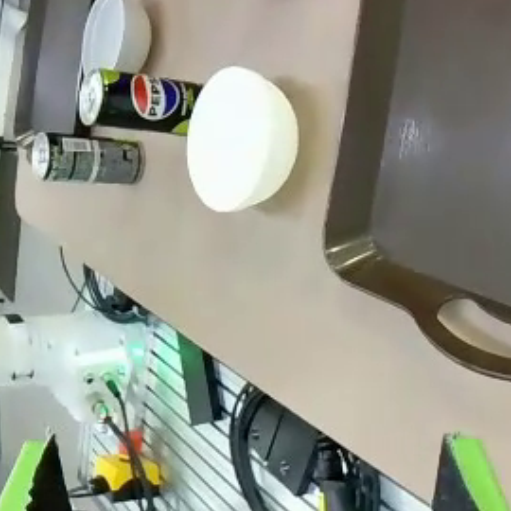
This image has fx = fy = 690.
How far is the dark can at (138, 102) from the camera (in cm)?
62.4
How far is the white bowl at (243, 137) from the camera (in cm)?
52.2
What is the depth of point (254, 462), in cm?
81.4
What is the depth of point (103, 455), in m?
1.078
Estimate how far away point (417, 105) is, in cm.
42.4
